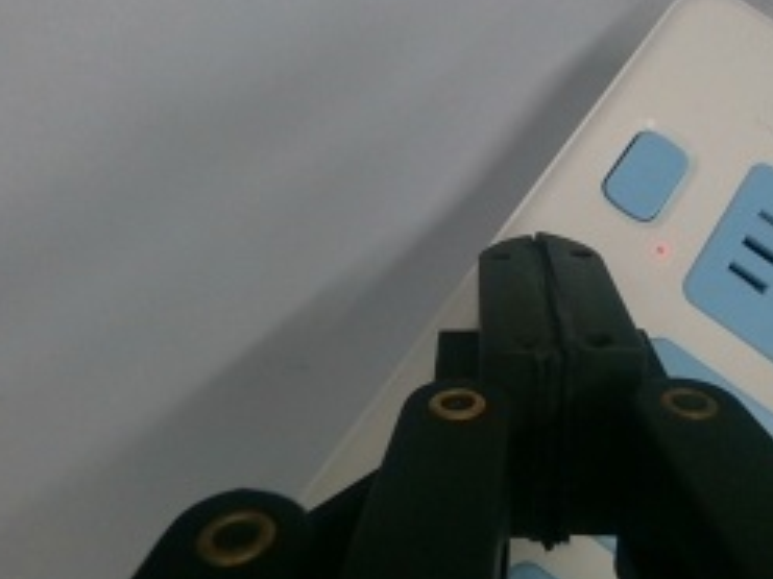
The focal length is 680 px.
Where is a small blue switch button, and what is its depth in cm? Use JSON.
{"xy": [643, 173], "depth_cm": 12.5}
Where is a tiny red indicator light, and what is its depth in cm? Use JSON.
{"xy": [661, 251], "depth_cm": 12.1}
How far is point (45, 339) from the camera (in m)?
0.131
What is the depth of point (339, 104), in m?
0.156
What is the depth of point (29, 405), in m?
0.127
